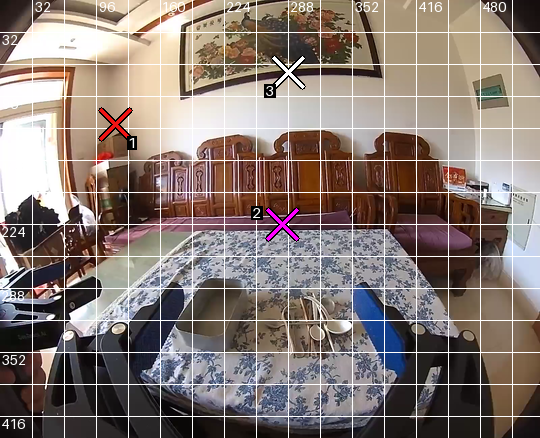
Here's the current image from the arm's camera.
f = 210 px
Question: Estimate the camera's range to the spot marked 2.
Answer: approx. 139cm

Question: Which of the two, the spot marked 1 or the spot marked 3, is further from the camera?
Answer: the spot marked 1

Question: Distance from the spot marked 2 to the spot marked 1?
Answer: approx. 242cm

